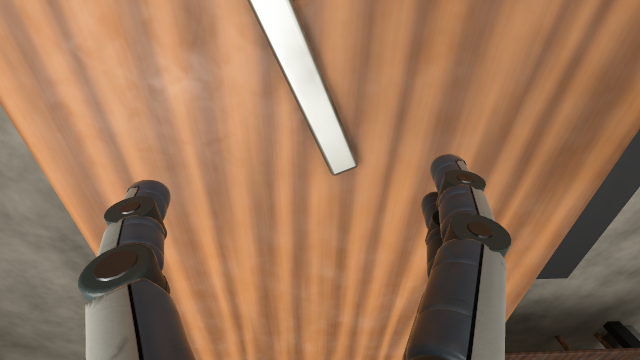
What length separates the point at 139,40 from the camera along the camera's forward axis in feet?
0.789

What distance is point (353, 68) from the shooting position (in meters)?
0.260

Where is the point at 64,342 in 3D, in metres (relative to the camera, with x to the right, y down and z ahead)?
(-1.837, 1.168, 1.903)

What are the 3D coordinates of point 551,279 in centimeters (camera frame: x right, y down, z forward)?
(151.6, 65.2, 173.4)

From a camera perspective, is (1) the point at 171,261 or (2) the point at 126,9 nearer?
(2) the point at 126,9

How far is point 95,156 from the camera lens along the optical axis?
11.79 inches

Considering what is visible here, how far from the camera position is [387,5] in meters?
0.234

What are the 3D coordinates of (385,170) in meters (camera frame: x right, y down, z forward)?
(0.080, -0.012, 0.325)

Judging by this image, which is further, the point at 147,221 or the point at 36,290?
the point at 36,290

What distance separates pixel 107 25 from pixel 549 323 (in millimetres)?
2921

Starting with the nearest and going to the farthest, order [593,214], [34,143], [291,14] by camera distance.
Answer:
[291,14] → [34,143] → [593,214]

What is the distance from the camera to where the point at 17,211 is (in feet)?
4.196

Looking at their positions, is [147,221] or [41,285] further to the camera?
[41,285]

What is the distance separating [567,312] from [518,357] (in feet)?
3.432

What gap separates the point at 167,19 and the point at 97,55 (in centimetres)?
7.8

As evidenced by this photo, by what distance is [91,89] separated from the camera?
26.1 centimetres

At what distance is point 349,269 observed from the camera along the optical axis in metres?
0.420

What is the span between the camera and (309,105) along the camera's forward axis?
26.6 cm

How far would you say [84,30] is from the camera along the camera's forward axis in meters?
0.235

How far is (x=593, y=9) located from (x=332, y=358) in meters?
0.674

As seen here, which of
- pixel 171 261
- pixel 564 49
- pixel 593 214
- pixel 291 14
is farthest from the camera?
pixel 593 214

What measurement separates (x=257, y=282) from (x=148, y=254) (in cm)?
38.6

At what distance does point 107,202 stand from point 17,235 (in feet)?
5.458
